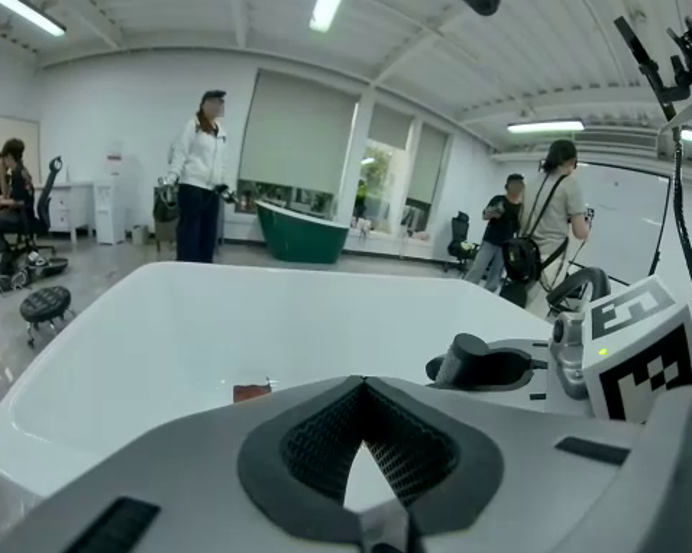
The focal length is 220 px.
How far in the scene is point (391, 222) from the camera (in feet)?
12.519

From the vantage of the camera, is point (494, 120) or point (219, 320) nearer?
point (219, 320)

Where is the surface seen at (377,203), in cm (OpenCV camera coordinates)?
(53.2, -127.1, 365.8)

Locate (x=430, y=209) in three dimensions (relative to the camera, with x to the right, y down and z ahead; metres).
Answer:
(1.651, -1.325, 4.004)

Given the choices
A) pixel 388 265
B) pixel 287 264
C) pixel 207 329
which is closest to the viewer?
pixel 207 329

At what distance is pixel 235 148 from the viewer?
264.5 centimetres

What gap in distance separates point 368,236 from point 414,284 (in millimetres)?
2783

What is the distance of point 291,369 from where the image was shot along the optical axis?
779mm

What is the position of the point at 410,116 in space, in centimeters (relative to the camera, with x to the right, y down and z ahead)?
(108.6, -278.9, 320.0)

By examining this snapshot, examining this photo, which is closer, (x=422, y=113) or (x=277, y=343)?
(x=277, y=343)

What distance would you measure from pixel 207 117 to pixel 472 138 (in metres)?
4.578

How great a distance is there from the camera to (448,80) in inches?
90.80

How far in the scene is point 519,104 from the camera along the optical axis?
2.040 m

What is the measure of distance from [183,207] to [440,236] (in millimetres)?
4178

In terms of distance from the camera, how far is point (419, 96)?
2.815m

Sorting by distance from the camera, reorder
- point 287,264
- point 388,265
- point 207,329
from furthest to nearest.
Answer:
point 388,265, point 287,264, point 207,329

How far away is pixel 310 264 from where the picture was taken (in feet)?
9.308

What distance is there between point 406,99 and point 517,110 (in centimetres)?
179.3

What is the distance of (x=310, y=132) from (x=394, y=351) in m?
3.273

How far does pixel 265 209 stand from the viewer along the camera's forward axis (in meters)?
2.414

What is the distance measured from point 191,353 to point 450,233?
4629 millimetres

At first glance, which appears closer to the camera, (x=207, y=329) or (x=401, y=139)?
(x=207, y=329)

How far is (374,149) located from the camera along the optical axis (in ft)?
10.743
